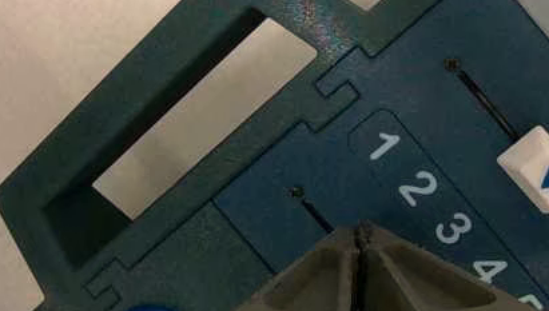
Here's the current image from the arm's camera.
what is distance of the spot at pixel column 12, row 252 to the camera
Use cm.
30.4 cm.
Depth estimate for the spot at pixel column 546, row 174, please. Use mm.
Looks like 131 mm.
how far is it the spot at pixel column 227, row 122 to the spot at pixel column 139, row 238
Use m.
I get 0.092 m.
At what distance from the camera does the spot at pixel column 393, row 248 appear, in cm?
Roughly 11.6 cm.
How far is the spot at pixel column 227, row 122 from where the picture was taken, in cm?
26.0 cm from the camera.
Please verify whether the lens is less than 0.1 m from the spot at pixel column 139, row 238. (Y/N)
N
